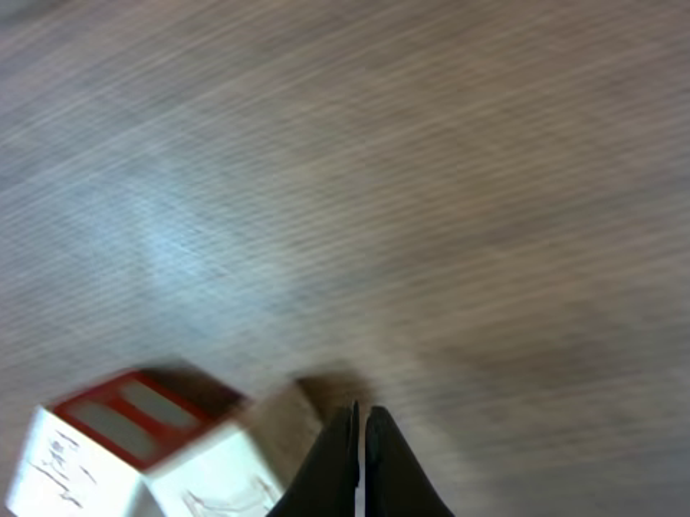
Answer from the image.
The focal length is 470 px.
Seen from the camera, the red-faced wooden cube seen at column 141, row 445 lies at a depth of 11.0 cm.
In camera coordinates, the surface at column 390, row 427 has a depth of 8.1 cm.
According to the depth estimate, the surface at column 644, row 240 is 9.8 cm from the camera.
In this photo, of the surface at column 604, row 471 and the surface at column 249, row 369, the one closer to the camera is the surface at column 604, row 471.
